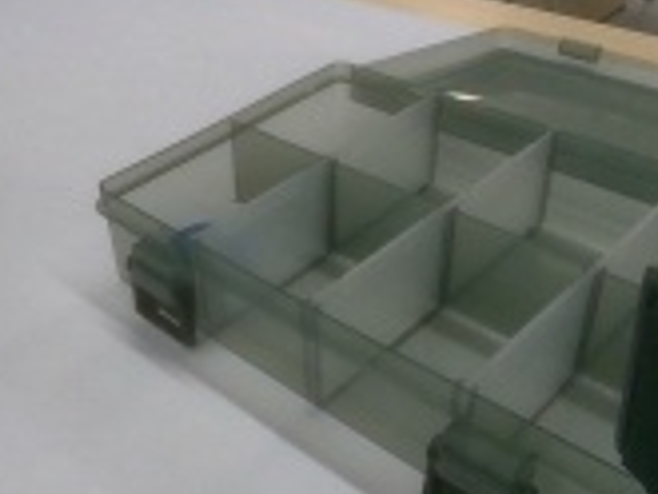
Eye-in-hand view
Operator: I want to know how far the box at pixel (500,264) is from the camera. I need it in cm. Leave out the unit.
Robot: 27.3
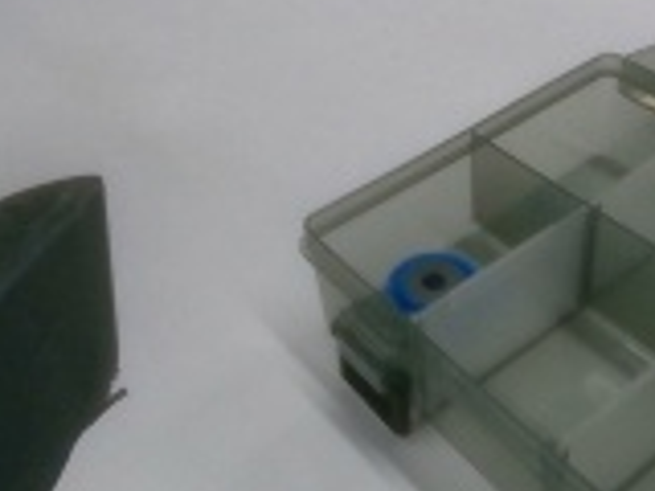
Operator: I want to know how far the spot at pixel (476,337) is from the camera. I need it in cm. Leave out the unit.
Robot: 24.0
